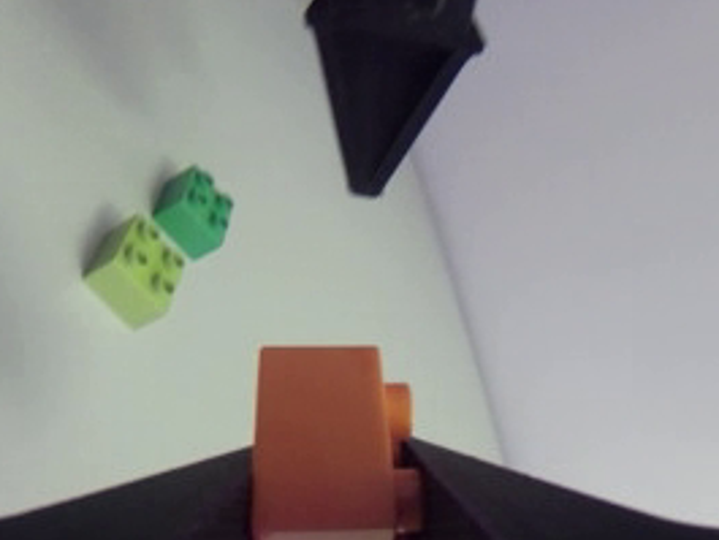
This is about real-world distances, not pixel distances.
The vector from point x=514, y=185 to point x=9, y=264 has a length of 0.679 m.
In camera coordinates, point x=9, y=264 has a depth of 0.190 m.
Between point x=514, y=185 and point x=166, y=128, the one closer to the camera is point x=166, y=128.
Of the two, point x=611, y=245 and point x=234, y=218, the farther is point x=611, y=245.
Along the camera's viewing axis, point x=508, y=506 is 0.071 m out.
